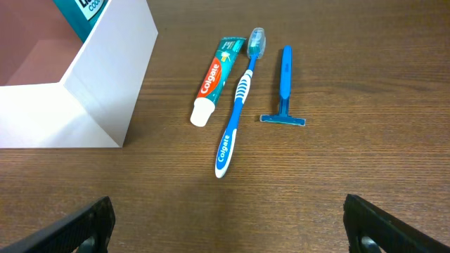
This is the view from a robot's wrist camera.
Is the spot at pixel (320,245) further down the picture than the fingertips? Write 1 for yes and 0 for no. 1
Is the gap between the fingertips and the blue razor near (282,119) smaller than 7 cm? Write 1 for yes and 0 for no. 0
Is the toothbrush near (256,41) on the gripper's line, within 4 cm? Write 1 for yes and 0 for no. 0
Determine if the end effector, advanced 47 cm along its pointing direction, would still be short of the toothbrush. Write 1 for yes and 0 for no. 0
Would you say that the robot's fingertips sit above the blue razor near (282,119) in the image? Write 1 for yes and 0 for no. 0
